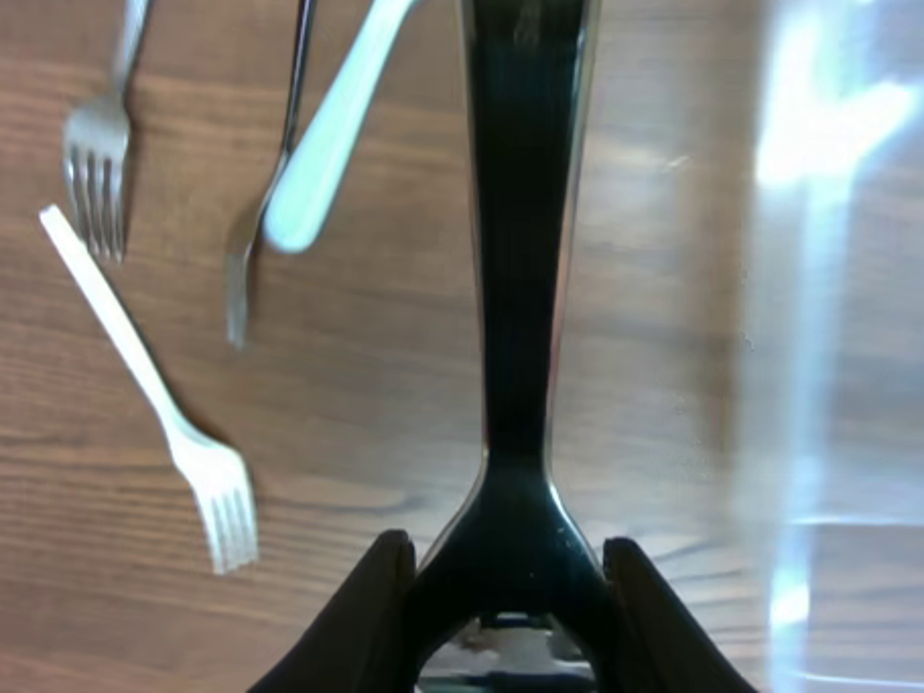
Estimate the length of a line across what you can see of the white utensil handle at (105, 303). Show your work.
Physical size ≈ 10.0 cm
Opposite edges: (48, 208), (174, 419)
Size in the image = √((174 − 48)² + (419 − 208)²) = 246 px
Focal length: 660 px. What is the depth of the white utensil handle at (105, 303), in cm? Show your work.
Depth = focal length × physical size / size in the image = 660 × 10.0 / 246 = 26.8 cm
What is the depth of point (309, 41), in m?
0.245
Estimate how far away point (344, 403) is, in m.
0.281
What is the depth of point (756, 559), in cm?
28.7
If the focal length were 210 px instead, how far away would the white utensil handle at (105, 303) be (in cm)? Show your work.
Depth = focal length × physical size / size in the image = 210 × 10.0 / 246 = 8.5 cm
